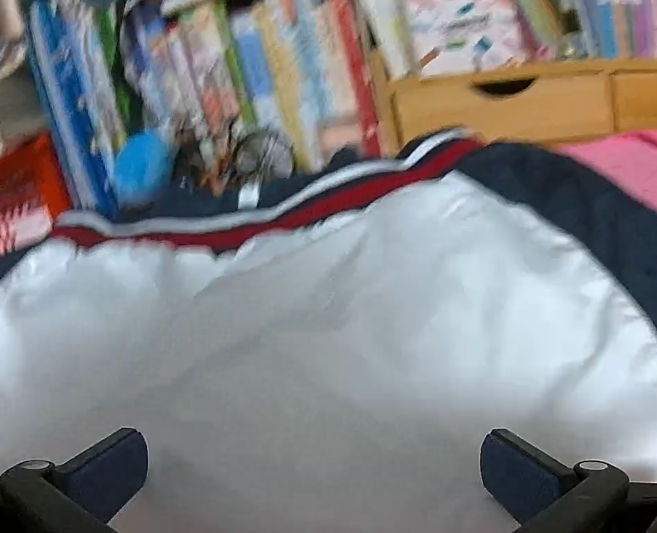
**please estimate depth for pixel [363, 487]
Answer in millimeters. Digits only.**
142

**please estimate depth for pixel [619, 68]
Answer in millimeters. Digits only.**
458

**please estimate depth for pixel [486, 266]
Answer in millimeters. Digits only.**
207

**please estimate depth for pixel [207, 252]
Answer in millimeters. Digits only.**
312

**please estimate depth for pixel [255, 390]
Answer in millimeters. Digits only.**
186

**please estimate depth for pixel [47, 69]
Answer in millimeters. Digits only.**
492

